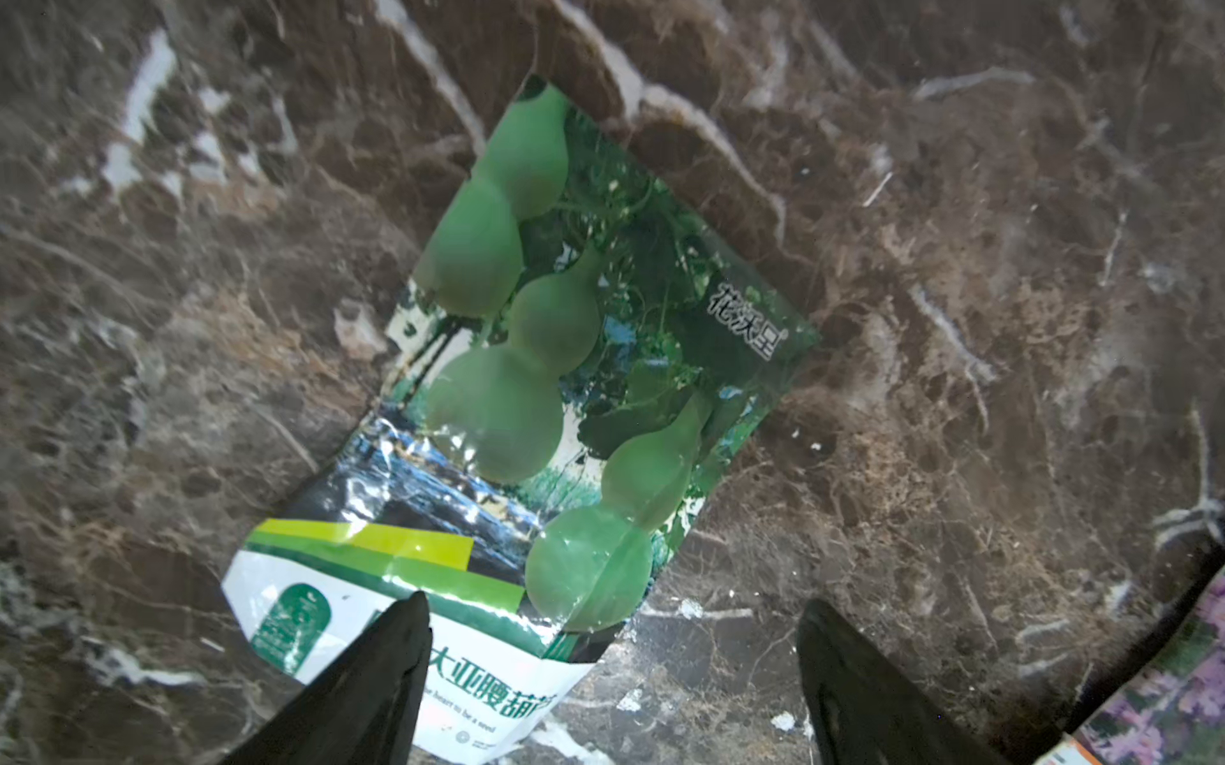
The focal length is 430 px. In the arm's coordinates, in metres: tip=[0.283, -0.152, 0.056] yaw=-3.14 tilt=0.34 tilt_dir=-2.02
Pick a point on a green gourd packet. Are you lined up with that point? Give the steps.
Green gourd packet: pixel (562, 396)
Where the gripper would land: (587, 531)
Error right in the picture ≈ -0.007 m
Error up in the picture ≈ 0.041 m
Picture right, in the arm's axes = (cos(yaw), sin(yaw)) = (cos(-3.14), sin(-3.14)) = (-1.000, -0.002)
Picture up, in the arm's axes = (-sin(yaw), cos(yaw)) = (0.002, -1.000)
Move = error right × picture right + error up × picture up = -0.007 × (-1.000, -0.002) + 0.041 × (0.002, -1.000) = (0.007, -0.041) m
Goal = tip + move = (0.283, -0.152) + (0.007, -0.041) = (0.290, -0.193) m
Distance to move = √(0.007² + (-0.041)²) = 0.042 m
Lined up (within 0.02 m)? 0.042 ≥ 0.02, so no
